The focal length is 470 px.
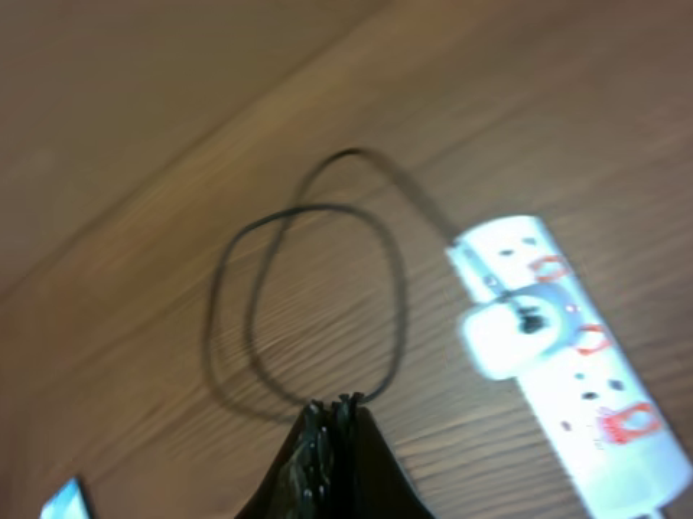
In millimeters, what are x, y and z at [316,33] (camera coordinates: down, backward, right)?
(-227, -467, -30)

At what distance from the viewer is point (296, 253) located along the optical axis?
1.475 feet

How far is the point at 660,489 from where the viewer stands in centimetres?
27.3

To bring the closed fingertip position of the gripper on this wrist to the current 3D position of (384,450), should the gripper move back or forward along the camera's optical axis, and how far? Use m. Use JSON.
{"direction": "back", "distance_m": 0.022}

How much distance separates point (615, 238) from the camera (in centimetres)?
33.1

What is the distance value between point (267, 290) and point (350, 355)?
0.355 ft

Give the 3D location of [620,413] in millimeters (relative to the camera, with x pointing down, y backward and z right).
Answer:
(95, -289, 170)

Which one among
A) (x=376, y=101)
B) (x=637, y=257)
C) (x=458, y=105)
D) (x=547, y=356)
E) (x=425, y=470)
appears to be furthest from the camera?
(x=376, y=101)

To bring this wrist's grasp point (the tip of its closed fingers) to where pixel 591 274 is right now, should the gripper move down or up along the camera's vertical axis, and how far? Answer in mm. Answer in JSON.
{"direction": "up", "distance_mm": 24}

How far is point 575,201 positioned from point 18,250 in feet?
2.121

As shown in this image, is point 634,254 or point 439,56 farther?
point 439,56

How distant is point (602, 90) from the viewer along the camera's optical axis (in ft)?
1.150

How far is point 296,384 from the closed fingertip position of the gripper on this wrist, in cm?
34.4

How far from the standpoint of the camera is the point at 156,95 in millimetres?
465

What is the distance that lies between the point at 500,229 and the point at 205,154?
1.124ft

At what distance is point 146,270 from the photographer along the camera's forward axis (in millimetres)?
538

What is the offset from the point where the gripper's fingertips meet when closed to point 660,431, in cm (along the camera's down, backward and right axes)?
(7.0, -18.6, 19.0)

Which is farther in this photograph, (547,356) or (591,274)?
(591,274)

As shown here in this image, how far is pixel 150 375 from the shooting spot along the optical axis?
1.667 ft

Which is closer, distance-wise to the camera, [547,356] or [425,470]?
[547,356]

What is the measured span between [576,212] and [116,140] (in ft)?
1.483

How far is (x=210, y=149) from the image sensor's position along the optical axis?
0.525 meters

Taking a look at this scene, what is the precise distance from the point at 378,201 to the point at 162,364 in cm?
29.3

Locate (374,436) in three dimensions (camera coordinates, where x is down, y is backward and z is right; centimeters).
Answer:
(2.9, -7.8, 0.5)

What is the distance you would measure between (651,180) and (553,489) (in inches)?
8.87

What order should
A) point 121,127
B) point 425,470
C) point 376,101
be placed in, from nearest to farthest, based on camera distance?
1. point 425,470
2. point 376,101
3. point 121,127

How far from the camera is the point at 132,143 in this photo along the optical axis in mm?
509
